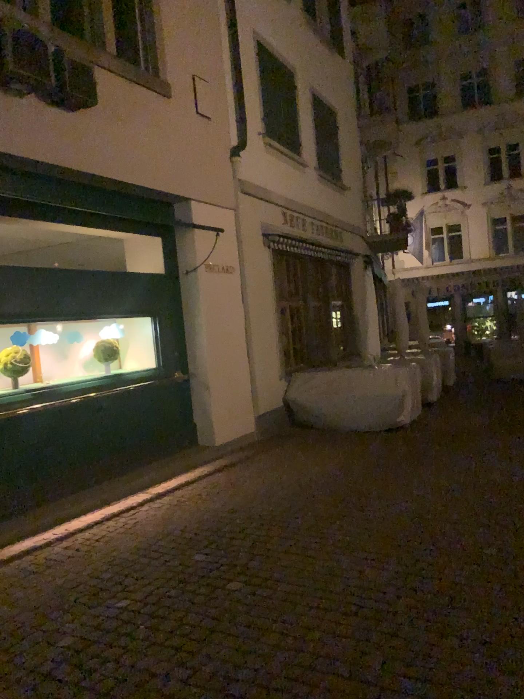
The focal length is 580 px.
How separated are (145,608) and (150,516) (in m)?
1.62

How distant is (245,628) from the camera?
122 inches

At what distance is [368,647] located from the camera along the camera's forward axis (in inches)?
112

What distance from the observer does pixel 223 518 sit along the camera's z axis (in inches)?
191

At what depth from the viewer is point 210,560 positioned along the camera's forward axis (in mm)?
4023

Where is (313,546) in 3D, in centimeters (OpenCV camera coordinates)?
(38, 146, 418)

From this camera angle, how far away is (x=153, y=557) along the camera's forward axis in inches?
162

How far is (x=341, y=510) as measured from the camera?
4.95 metres

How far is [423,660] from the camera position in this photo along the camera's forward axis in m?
2.73

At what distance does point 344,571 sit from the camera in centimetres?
374

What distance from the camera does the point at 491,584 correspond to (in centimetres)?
348

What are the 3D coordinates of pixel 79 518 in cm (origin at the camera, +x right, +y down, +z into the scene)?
(-153, 149, 491)

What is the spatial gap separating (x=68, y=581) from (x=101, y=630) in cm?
74

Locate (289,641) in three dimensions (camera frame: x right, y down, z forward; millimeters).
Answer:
(144, 1510, 2939)
